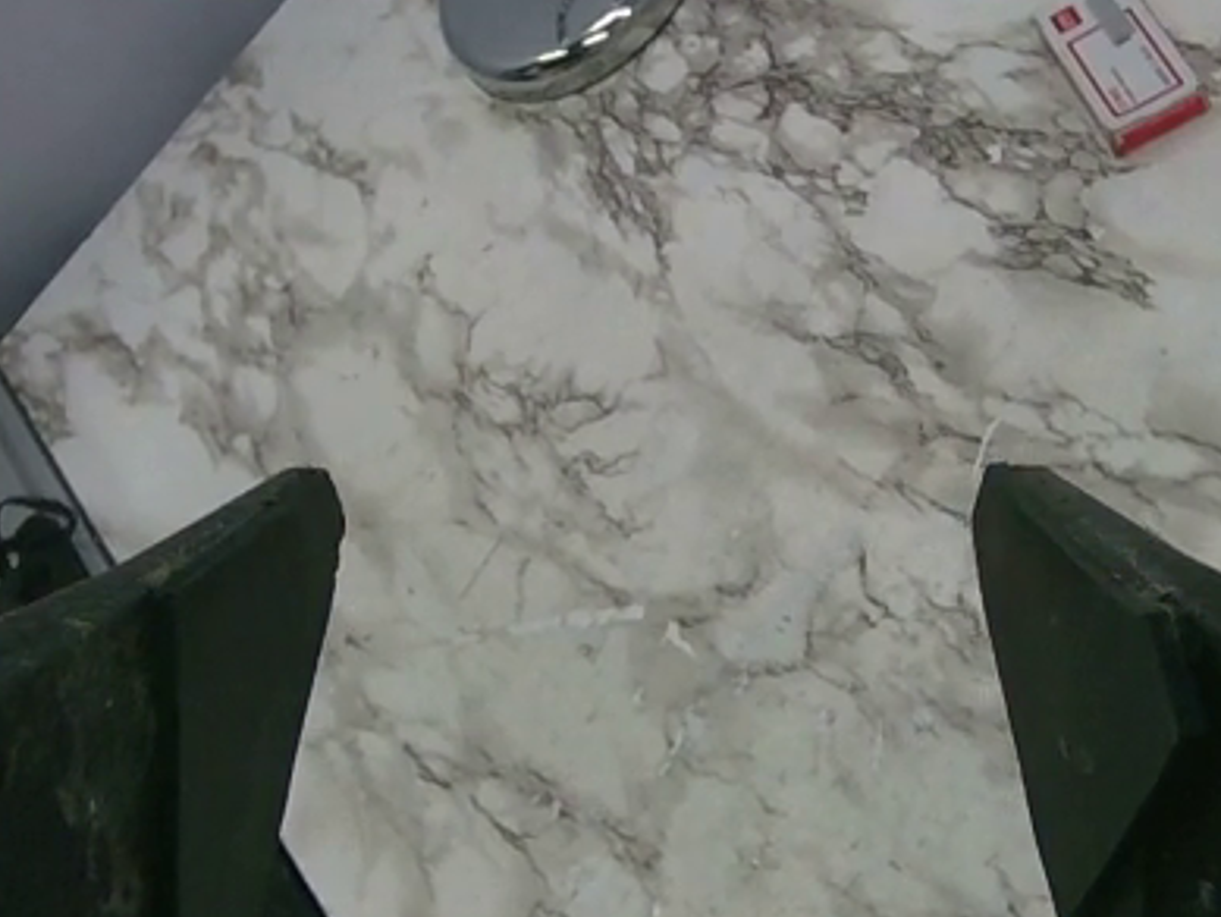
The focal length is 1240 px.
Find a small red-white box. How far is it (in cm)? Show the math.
Pixel: (1134, 80)
Edges: (1076, 91), (1167, 35)
Size in the image = sqrt((1167 - 1076)^2 + (91 - 35)^2) = 107 px
Actual size ≈ 3.8 cm
Depth = focal length * actual size / size in the image = 1240 * 3.8 / 107 = 44.0 cm
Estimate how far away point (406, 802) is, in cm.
48.4
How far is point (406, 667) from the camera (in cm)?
50.9
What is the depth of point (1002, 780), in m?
0.39
